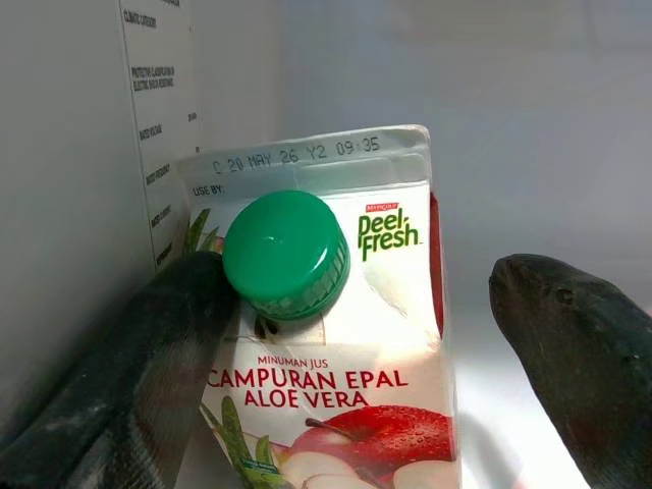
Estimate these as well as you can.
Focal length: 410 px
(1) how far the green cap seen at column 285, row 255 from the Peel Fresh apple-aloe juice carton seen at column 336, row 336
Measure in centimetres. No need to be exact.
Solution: about 2 cm
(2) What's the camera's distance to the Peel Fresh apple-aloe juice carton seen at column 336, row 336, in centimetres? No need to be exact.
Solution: about 9 cm
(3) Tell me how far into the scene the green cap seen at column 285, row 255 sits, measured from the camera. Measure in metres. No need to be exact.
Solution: about 0.08 m
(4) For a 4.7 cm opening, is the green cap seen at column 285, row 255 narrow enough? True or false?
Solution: true
